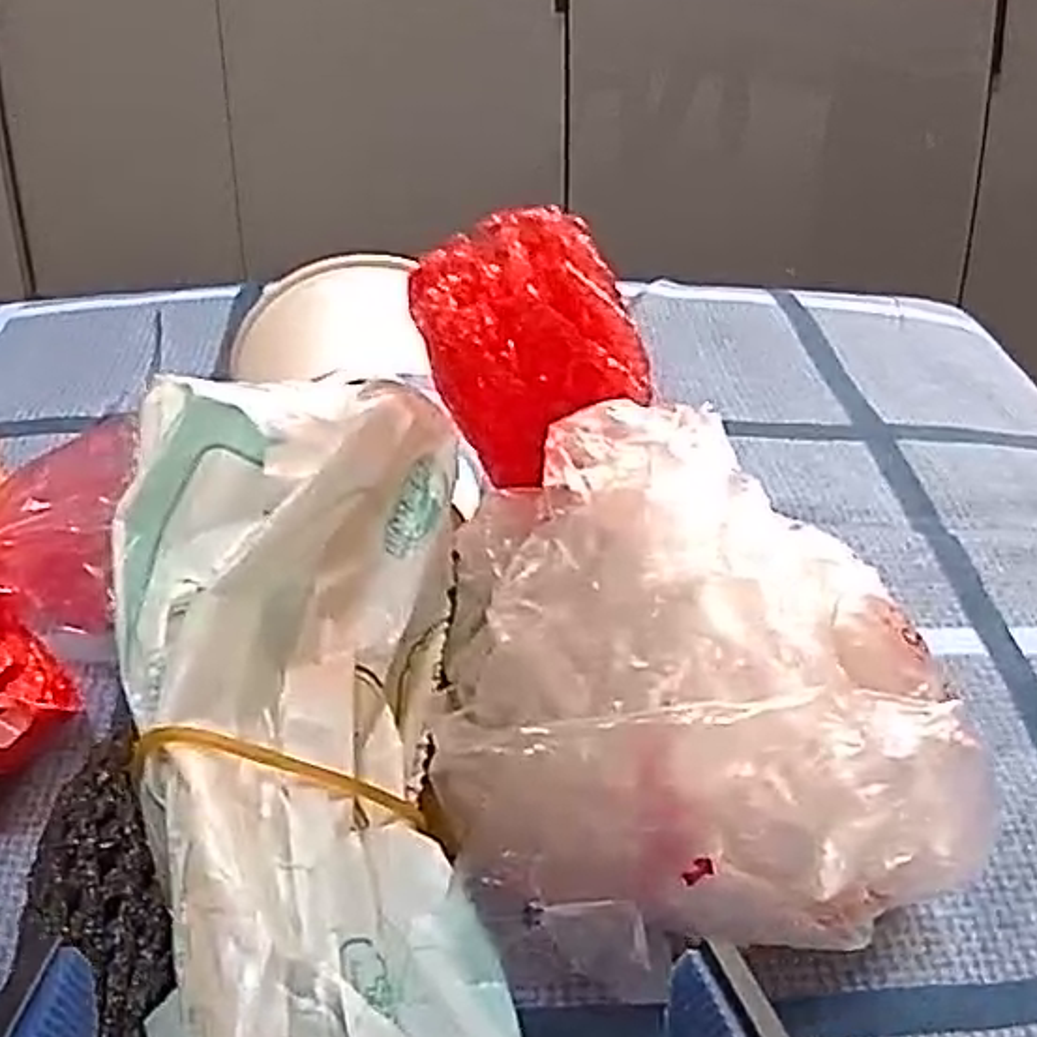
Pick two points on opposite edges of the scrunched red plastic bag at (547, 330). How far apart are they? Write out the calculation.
Physical span ≈ 3.6 cm
Endpoints: (439, 394), (618, 290)
Span in the image = √((618 - 439)² + (394 - 290)²) = 207 px
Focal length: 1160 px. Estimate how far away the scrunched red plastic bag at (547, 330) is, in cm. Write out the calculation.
Depth = focal length × physical span / span in the image = 1160 × 3.6 / 207 = 20.2 cm
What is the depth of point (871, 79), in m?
0.921
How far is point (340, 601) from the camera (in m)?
0.182
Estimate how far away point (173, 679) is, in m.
0.164
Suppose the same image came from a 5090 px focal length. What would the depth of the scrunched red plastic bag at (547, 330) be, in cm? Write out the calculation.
Depth = focal length × physical span / span in the image = 5090 × 3.6 / 207 = 88.5 cm
